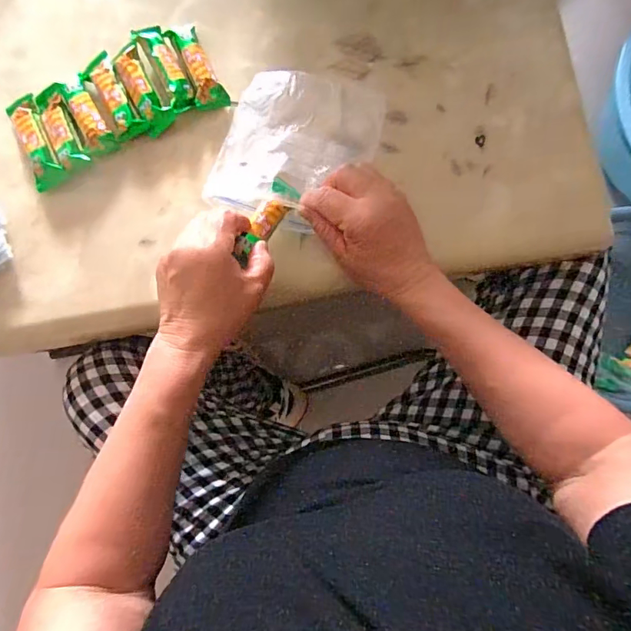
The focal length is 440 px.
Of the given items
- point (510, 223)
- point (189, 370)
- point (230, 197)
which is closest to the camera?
point (189, 370)

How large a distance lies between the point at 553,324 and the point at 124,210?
434 mm

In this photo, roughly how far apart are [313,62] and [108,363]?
0.359 m

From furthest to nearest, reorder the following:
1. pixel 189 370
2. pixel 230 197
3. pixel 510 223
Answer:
pixel 510 223, pixel 230 197, pixel 189 370

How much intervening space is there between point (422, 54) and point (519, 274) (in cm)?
23.8

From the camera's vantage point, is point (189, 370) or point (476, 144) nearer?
point (189, 370)

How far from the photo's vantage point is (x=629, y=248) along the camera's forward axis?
86.3 centimetres

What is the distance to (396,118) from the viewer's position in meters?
0.409

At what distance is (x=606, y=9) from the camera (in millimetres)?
993

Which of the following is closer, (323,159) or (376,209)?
(376,209)

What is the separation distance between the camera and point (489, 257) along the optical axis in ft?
1.448

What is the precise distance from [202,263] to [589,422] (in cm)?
29.7

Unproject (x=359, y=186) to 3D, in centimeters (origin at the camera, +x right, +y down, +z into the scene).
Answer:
(3.3, -10.1, 34.6)

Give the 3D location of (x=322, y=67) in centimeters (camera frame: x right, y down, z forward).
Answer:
(0.5, -23.6, 41.6)

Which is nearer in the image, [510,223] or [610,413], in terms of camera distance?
[610,413]

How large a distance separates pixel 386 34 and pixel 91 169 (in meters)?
0.309

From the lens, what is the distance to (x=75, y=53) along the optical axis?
428 millimetres

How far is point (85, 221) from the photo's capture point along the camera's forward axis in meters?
0.410

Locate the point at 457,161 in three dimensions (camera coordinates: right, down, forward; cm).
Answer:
(12.9, -14.2, 40.8)

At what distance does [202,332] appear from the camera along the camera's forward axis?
0.319 meters

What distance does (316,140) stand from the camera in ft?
1.330

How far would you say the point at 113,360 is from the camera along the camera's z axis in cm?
44.6

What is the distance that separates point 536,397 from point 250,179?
29.8cm
